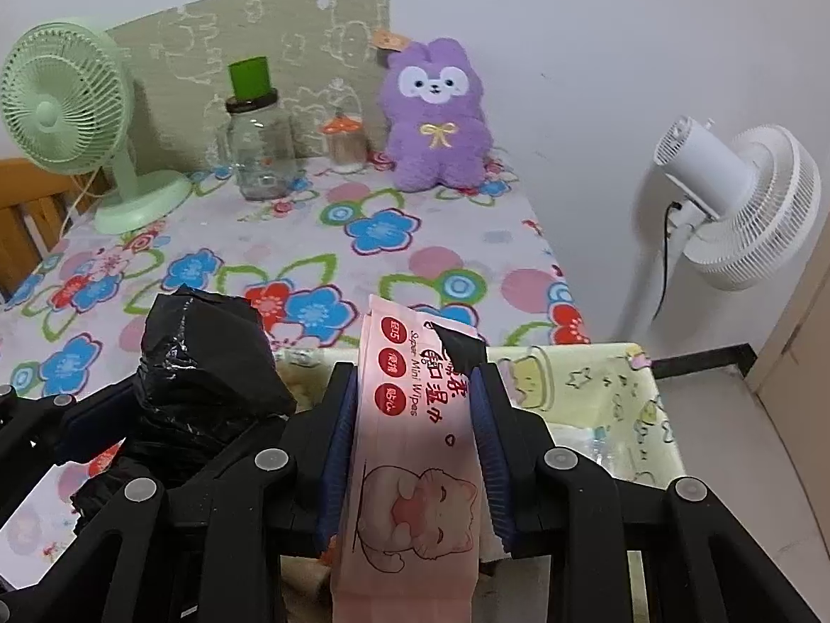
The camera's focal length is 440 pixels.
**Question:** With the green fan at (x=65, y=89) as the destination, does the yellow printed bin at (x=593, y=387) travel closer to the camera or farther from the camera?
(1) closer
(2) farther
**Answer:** 2

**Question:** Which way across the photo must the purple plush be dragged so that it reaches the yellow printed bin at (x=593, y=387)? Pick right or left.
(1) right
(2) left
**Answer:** 1

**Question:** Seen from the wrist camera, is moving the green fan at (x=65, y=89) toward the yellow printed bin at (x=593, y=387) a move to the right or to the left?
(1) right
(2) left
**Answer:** 1

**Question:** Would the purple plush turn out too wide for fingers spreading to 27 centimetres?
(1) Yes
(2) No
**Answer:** 2

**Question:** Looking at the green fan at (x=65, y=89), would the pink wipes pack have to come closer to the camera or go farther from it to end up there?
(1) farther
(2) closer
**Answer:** 1

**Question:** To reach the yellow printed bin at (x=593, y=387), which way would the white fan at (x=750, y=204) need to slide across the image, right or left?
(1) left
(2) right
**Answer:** 1

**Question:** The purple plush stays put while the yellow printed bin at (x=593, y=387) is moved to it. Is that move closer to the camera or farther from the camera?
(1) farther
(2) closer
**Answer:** 1

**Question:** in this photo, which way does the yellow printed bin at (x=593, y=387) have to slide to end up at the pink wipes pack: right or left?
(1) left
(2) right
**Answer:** 1

